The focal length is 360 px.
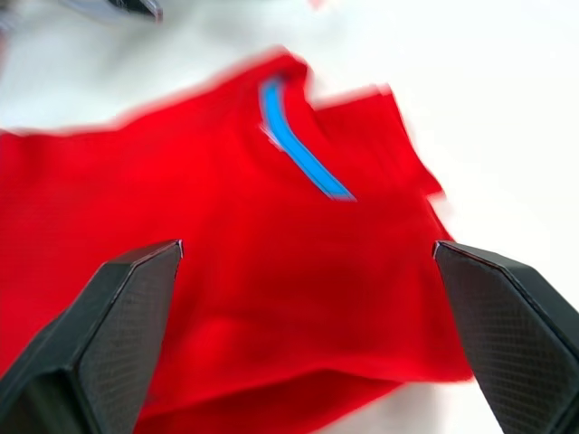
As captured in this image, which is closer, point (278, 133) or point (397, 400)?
point (397, 400)

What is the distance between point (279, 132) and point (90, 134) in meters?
0.118

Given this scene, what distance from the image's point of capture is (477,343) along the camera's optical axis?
0.081 m

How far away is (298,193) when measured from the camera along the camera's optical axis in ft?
0.529

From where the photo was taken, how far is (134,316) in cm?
7.0

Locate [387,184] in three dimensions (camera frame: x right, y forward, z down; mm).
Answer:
(44, 157, -13)

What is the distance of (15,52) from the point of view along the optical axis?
0.317m

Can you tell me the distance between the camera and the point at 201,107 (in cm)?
20.9

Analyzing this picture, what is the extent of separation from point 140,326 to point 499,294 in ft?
0.245

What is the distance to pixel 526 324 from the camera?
6.4 cm

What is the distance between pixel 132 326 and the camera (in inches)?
2.73

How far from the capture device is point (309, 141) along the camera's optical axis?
0.181 m

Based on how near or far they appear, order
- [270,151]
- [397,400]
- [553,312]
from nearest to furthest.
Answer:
[553,312] < [397,400] < [270,151]

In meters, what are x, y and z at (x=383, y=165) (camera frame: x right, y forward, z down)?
(0.044, 0.167, -0.023)

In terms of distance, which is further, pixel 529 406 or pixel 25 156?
pixel 25 156

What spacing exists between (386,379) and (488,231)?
78mm

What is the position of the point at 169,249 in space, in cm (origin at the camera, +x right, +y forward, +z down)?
(-3.2, 9.4, 0.9)

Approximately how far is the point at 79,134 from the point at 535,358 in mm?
239

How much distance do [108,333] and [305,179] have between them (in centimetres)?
11.8

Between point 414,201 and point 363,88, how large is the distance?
0.096 meters

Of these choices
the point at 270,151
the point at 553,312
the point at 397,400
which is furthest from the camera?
the point at 270,151

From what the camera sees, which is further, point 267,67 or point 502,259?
point 267,67

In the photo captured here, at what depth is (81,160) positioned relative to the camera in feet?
0.648
